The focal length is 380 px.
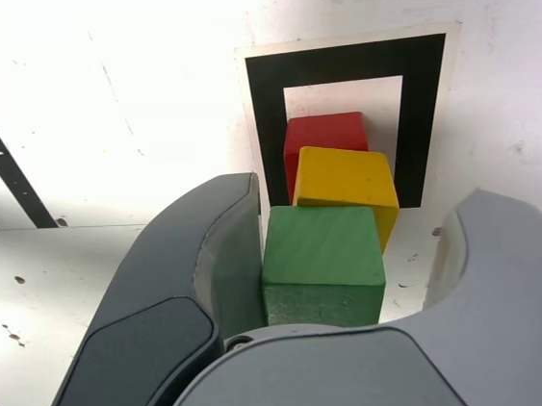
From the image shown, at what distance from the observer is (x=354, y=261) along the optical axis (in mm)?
123

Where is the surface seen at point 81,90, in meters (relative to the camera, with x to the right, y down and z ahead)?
(-0.109, -0.065, 0.212)

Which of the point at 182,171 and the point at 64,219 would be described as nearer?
the point at 182,171

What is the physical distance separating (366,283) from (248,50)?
5.25 inches

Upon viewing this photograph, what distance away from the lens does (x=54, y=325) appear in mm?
378

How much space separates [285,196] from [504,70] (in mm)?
135

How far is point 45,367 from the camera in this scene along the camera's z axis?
442 mm

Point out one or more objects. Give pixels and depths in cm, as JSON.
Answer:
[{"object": "green cube", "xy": [322, 259], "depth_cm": 12.5}, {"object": "yellow cube", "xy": [347, 179], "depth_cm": 15.8}]

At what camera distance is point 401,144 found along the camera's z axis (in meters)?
0.218

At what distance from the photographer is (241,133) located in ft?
0.726

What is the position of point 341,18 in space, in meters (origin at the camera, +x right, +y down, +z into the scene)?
(0.033, -0.087, 0.180)

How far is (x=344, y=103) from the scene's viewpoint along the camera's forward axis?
20.5cm

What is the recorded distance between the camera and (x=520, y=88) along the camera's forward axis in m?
0.193

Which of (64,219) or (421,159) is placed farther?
(64,219)

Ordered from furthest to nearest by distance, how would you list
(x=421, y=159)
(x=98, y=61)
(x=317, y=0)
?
(x=421, y=159), (x=98, y=61), (x=317, y=0)

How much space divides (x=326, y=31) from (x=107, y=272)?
256 mm

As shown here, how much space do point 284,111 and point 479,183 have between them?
125 millimetres

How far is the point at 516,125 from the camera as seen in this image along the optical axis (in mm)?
205
